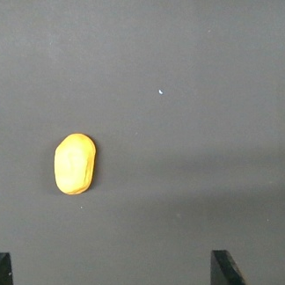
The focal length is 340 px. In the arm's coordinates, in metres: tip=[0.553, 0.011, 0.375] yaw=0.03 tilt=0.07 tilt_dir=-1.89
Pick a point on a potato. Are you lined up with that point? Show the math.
Potato: pixel (76, 163)
Where the gripper would land: (133, 146)
Gap right in the picture ≈ -0.083 m
Gap up in the picture ≈ -0.017 m
Picture right, in the arm's axes = (cos(yaw), sin(yaw)) = (cos(0.03), sin(0.03)) = (1.000, 0.030)
Picture up, in the arm's axes = (-sin(yaw), cos(yaw)) = (-0.030, 1.000)
Move = gap right · picture right + gap up · picture up = -0.083 · (1.000, 0.030) + (-0.017) · (-0.030, 1.000) = (-0.082, -0.019) m
Target = tip + move = (0.553, 0.011) + (-0.082, -0.019) = (0.471, -0.008) m
Length of the move = √((-0.082)² + (-0.019)²) = 0.084 m
Lined up (within 0.02 m)? 0.084 ≥ 0.02, so no
